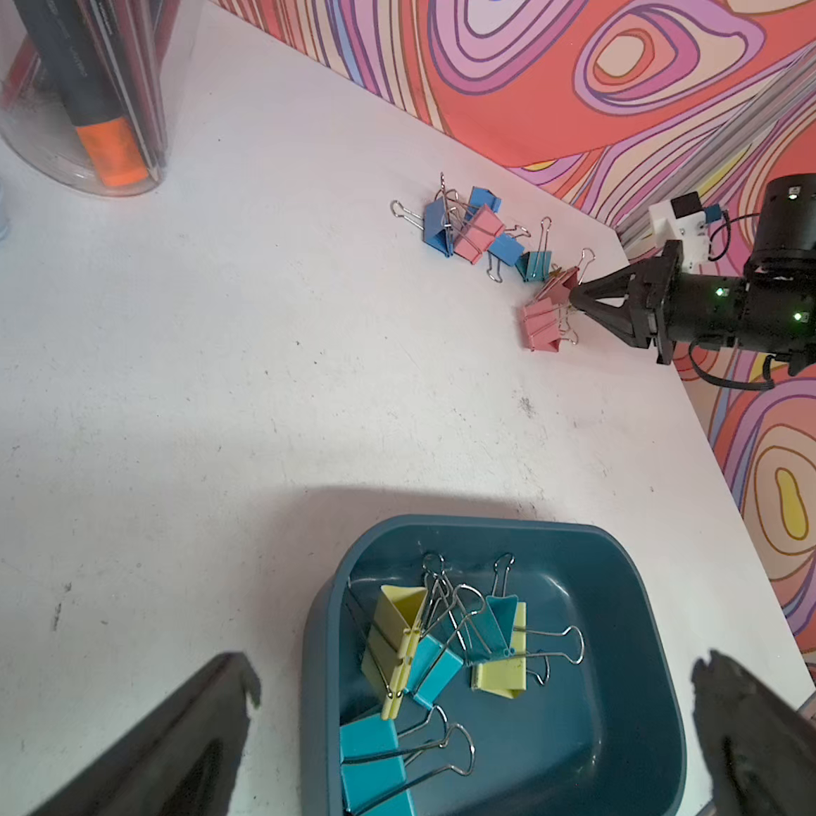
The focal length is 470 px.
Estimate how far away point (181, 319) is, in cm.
28.8
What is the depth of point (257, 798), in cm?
21.3
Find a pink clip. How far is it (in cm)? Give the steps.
Position in the image: (482, 227)
Edge pixels: (461, 255), (494, 214)
Apparent size = sqrt((494 - 461)^2 + (255 - 214)^2) = 53 px
Real size ≈ 5.1 cm
Distance = focal length * real size / apparent size = 470 * 5.1 / 53 = 45.2 cm
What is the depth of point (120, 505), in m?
0.229
